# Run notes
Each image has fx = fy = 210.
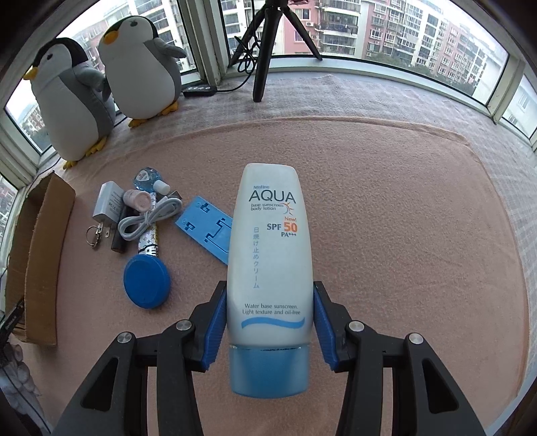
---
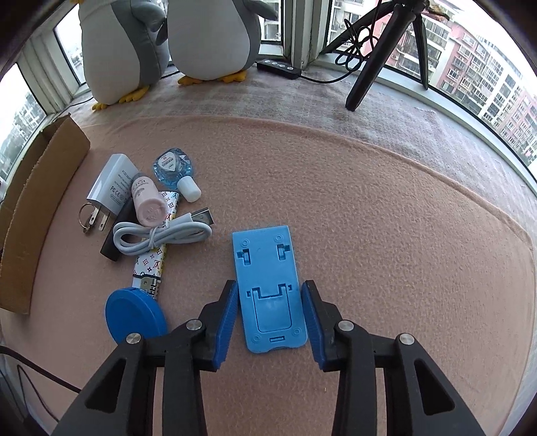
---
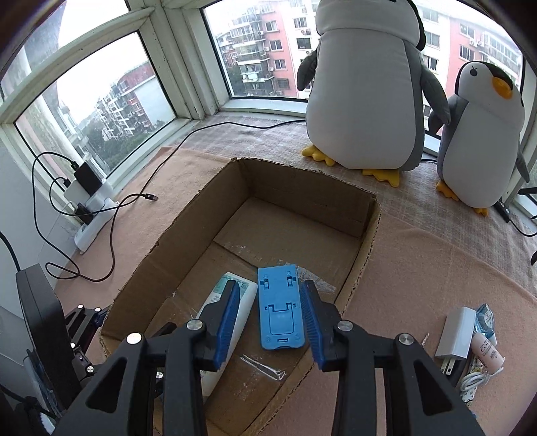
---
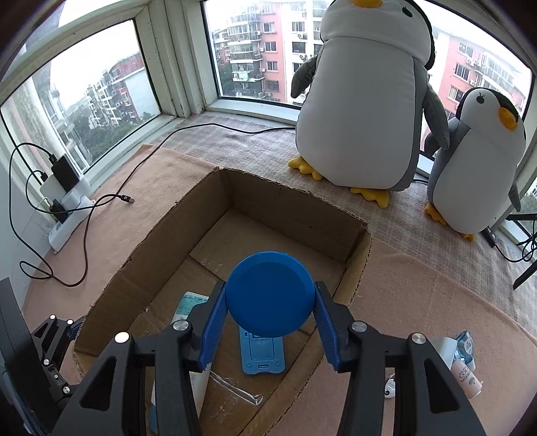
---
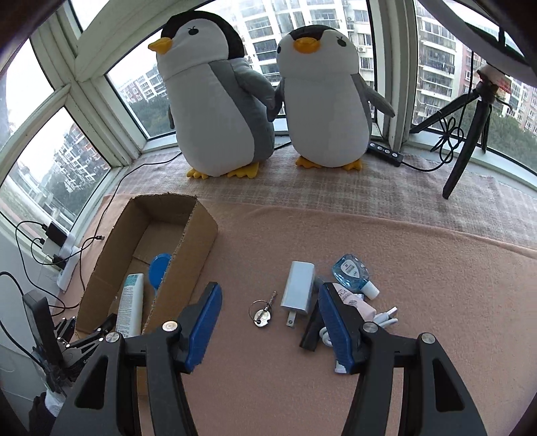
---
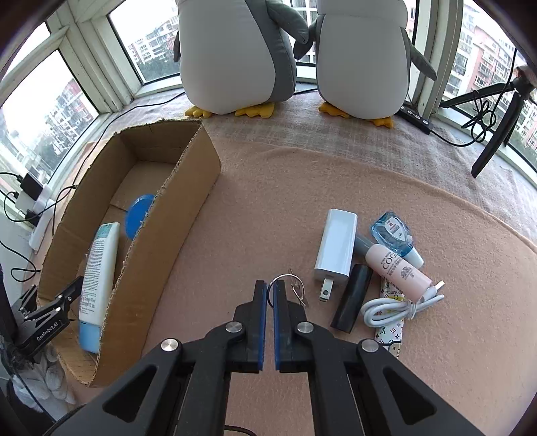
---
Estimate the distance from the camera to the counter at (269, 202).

approximately 19.2 cm

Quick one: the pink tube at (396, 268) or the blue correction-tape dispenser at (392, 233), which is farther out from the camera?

the blue correction-tape dispenser

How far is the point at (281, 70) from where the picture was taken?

approximately 20.4 cm

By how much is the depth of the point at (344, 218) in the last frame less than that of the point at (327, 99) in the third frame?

7.2 cm

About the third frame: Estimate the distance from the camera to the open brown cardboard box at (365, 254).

approximately 14.0 cm

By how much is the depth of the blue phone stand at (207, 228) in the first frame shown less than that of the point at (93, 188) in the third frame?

11.5 cm

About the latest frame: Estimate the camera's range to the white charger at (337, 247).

approximately 13.1 cm

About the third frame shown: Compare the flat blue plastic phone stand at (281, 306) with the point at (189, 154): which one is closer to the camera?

the flat blue plastic phone stand at (281, 306)

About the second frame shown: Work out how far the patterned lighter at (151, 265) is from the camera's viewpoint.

approximately 12.3 cm

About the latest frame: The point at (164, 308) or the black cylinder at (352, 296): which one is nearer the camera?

the black cylinder at (352, 296)

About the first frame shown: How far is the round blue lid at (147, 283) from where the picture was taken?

approximately 15.5 cm

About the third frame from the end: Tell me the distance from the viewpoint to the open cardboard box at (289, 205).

approximately 19.4 cm

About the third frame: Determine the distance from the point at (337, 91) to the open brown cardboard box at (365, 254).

approximately 19.2 cm

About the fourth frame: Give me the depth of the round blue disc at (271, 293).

approximately 10.5 cm

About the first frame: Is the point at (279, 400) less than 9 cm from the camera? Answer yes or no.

no

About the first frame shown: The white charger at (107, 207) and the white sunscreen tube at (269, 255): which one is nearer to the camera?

the white sunscreen tube

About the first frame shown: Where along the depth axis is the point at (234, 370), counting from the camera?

approximately 8.8 cm

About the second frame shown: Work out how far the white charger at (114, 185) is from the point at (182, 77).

approximately 21.4 cm

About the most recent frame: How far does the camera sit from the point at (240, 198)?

approximately 19.8 cm

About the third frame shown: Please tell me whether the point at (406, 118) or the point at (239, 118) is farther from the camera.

the point at (239, 118)

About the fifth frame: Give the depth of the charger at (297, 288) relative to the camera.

approximately 18.4 cm

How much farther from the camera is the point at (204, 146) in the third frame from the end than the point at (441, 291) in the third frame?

19.5 cm

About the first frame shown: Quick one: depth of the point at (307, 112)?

approximately 25.5 cm

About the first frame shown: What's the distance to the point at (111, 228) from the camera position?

approximately 19.5 cm

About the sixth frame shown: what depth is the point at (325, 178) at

approximately 19.4 cm

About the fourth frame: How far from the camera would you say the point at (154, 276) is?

approximately 18.5 cm

